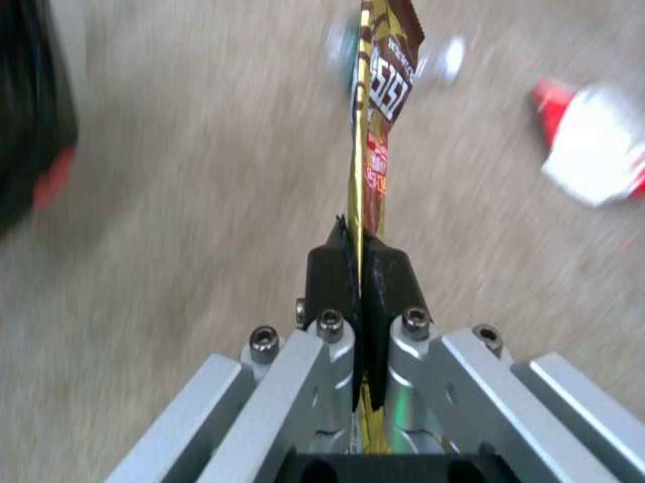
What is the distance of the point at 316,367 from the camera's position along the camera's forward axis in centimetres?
7.7

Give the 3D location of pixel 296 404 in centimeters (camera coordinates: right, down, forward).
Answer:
(-0.5, 2.5, 6.8)

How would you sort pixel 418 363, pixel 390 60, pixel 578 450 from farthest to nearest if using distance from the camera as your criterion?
pixel 390 60, pixel 418 363, pixel 578 450

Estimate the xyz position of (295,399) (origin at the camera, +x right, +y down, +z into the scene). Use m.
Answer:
(-0.005, 0.024, 0.067)

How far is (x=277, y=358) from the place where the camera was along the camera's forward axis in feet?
0.251

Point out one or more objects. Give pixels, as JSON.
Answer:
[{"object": "yellow-brown snack wrapper", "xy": [376, 133]}]

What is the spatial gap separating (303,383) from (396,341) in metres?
0.030

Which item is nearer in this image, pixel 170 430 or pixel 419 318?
pixel 170 430

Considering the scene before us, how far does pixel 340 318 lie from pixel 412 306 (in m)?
0.023

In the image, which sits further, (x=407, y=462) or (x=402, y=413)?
(x=402, y=413)

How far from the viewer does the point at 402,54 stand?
0.522 ft

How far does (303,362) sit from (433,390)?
34 millimetres

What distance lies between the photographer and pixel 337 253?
0.389 feet

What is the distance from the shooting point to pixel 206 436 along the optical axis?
68mm

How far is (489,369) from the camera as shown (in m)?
0.070

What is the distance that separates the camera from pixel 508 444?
6.1cm

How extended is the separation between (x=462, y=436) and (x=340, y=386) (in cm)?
3.1

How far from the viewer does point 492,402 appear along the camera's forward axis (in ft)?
0.210
